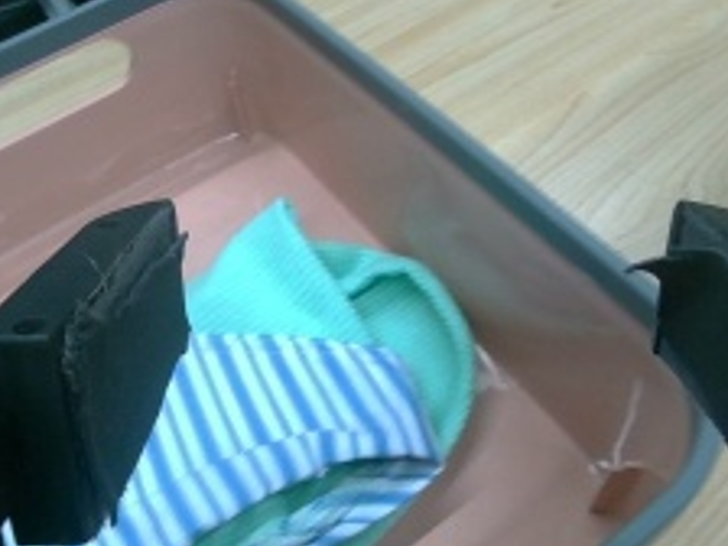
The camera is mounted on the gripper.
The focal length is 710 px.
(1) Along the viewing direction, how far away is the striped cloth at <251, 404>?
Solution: 9.3 inches
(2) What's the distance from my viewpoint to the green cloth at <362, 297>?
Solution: 10.8 inches
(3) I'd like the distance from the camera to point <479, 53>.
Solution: 14.6 inches
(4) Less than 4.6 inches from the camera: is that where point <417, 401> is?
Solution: No
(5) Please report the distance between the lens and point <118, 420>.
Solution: 3.3 inches
